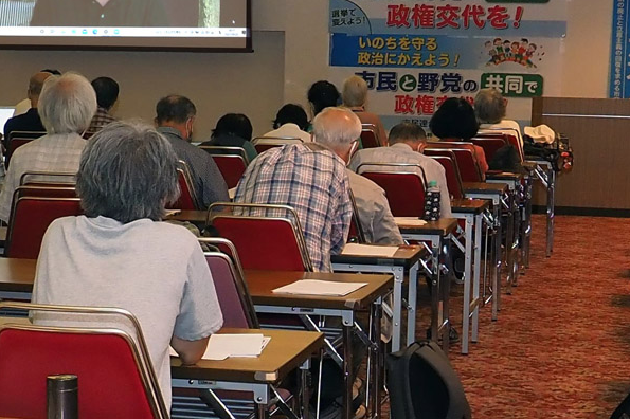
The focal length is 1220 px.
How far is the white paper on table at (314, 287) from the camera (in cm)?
358.8
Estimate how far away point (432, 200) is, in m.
5.55
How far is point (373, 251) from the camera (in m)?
4.53
